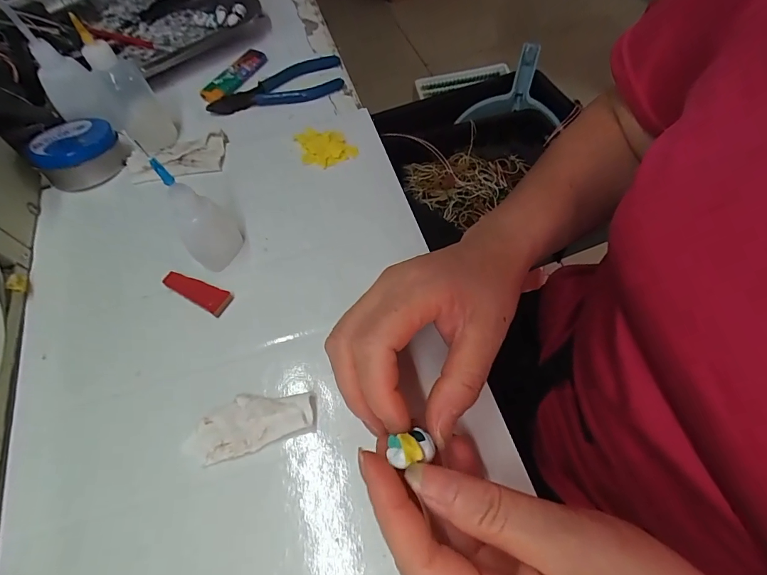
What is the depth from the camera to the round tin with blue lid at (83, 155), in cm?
34.7
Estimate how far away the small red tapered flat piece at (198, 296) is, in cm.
27.7
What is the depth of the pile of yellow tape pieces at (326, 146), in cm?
33.8
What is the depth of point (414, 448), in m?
0.17
